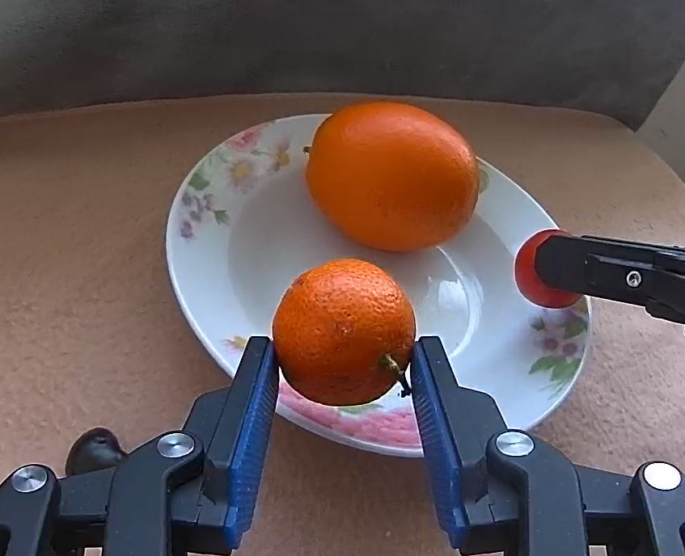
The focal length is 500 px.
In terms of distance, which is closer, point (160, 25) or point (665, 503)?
point (665, 503)

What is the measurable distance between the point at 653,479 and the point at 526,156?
0.28m

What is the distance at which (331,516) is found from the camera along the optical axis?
0.15 m

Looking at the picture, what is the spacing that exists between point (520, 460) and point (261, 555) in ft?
0.33

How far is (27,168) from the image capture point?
209 mm

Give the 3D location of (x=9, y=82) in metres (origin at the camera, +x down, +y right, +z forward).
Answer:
(-0.091, -0.165, 0.191)

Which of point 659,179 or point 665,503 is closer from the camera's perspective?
point 665,503

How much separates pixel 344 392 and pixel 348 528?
2.64 inches

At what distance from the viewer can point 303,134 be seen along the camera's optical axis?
23.9 centimetres

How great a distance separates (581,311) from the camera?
0.649 ft

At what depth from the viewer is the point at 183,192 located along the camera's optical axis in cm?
18.8

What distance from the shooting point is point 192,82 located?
241 millimetres

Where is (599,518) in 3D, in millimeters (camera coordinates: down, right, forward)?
(40, 41, 67)

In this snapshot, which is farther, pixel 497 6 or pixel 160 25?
pixel 497 6

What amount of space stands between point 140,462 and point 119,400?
96mm

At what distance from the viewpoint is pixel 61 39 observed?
0.18 m

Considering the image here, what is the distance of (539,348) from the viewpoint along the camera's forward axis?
19.1 cm

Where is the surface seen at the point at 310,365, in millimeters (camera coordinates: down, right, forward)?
(20, -7, 112)

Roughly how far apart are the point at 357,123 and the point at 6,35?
17.1cm

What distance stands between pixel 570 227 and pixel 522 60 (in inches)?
5.07

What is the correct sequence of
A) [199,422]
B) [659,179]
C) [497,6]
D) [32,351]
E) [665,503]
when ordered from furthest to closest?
1. [659,179]
2. [497,6]
3. [32,351]
4. [199,422]
5. [665,503]

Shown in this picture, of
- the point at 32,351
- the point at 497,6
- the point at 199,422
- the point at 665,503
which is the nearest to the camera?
the point at 665,503

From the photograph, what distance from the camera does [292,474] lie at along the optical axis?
160mm
